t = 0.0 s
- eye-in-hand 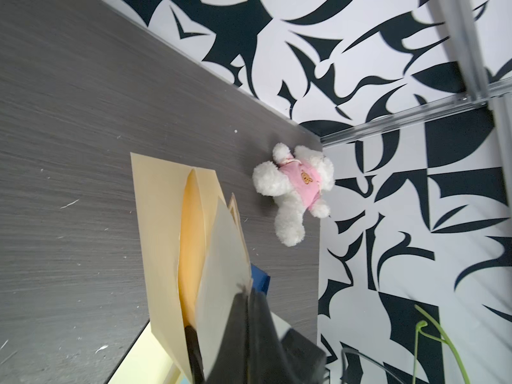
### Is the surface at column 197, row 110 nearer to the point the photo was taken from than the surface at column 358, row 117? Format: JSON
{"estimate": true}

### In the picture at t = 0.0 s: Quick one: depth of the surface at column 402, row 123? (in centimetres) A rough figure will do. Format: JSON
{"estimate_cm": 68}

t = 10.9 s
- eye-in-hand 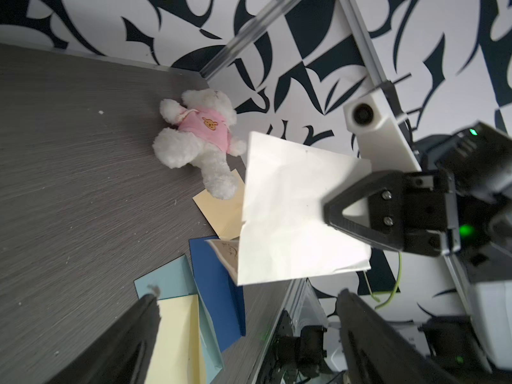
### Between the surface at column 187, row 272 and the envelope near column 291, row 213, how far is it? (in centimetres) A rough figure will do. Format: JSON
{"estimate_cm": 35}

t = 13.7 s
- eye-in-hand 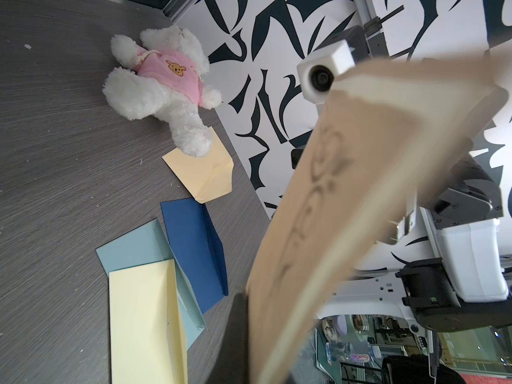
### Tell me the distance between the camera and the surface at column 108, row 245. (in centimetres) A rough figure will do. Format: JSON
{"estimate_cm": 31}

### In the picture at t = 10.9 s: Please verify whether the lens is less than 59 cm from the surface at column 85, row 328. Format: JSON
{"estimate": true}

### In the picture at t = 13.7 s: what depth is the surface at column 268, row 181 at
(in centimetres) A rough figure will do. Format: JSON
{"estimate_cm": 80}

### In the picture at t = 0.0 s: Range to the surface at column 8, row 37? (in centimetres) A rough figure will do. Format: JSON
{"estimate_cm": 28}

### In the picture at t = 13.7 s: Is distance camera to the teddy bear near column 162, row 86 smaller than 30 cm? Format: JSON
{"estimate": false}

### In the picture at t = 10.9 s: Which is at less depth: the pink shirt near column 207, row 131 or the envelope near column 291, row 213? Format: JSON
{"estimate": "envelope"}

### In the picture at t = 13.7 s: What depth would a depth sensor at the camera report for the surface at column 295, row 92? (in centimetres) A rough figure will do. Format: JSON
{"estimate_cm": 63}

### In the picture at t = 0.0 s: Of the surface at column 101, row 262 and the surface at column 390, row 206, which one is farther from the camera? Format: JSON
{"estimate": "surface at column 390, row 206"}

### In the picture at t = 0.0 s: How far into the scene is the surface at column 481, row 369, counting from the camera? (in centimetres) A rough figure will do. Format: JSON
{"estimate_cm": 49}

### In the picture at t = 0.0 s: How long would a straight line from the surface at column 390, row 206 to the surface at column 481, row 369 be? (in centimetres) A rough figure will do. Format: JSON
{"estimate_cm": 37}

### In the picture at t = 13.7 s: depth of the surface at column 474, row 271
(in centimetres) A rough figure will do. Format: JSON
{"estimate_cm": 31}

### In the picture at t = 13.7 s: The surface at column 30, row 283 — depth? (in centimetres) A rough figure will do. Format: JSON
{"estimate_cm": 24}

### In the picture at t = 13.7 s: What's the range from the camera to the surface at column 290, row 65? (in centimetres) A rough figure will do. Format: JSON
{"estimate_cm": 61}

